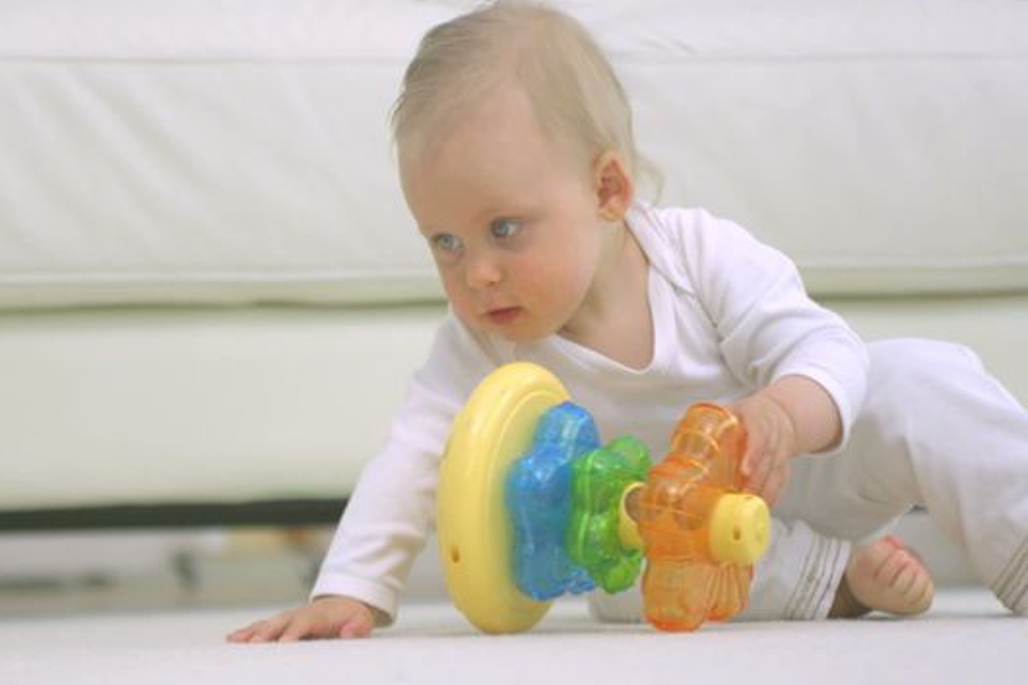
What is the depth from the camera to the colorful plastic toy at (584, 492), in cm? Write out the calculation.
Edges: (437, 506), (769, 506)
True size across the line of sight ≈ 16.5 cm
Apparent size = 769 - 437 = 332 px
Focal length ≈ 2650 px
Distance = focal length * true size / apparent size = 2650 * 16.5 / 332 = 131.7 cm
